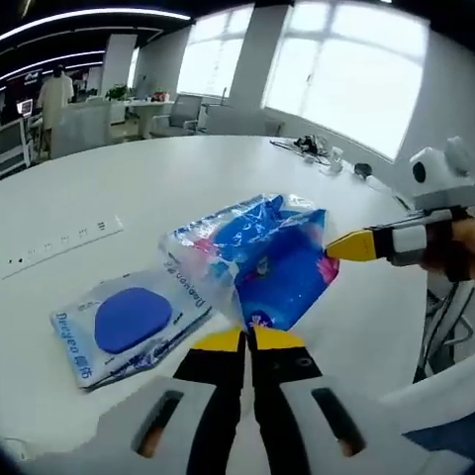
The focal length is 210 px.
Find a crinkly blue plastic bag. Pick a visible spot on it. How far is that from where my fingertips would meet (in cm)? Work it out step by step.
Where the fingertips would meet: pixel (244, 315), depth ≈ 12.4 cm
Crinkly blue plastic bag: pixel (253, 256), depth ≈ 13.4 cm
Forward = object depth − fingertip depth = 13.4 − 12.4 = 1.0 cm
Right of the fingertips ≈ 0.6 cm
Down from the fingertips ≈ -3.6 cm
Total distance = √(forward² + right² + down²) = √(1.0² + 0.6² + (-3.6)²) = 3.8 cm
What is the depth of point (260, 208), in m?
0.175
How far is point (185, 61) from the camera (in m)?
3.023
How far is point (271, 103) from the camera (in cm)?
226.4
